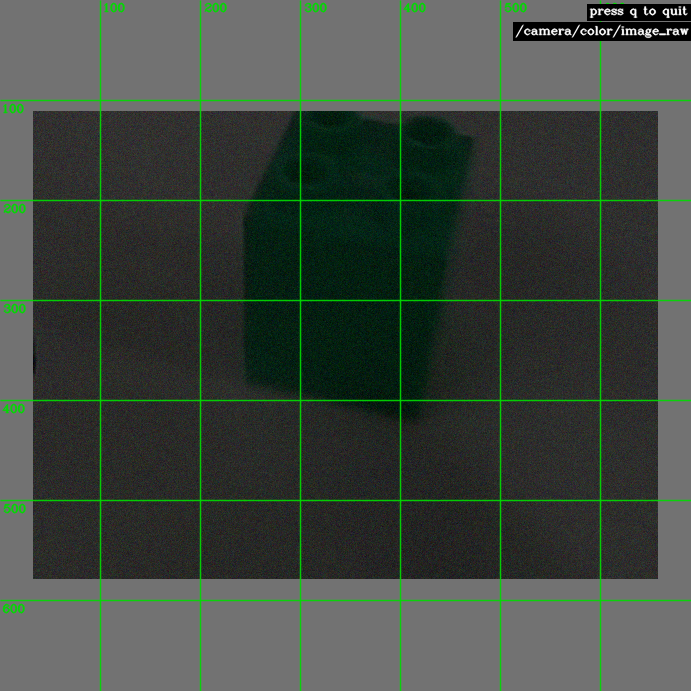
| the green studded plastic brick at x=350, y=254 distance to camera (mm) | 149 |
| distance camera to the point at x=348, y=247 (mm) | 148 |
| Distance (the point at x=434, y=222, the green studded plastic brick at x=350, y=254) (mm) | 14 |
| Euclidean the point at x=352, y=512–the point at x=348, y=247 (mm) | 41 |
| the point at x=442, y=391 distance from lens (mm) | 167 |
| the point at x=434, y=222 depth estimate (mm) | 147 |
